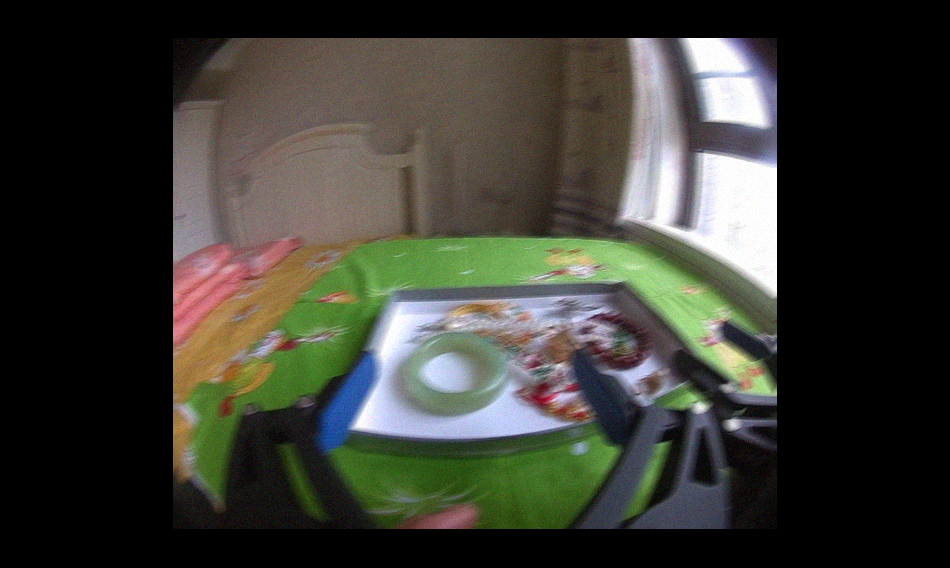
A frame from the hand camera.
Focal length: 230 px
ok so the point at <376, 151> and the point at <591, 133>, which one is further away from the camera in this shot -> the point at <376, 151>
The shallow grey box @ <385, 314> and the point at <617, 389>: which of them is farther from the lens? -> the shallow grey box @ <385, 314>
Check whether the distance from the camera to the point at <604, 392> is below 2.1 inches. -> no
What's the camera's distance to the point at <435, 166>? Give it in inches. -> 42 inches
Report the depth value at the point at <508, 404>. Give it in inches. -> 6 inches
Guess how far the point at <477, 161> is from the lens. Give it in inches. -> 42 inches
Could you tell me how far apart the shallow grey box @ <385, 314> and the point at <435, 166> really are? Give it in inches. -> 42 inches
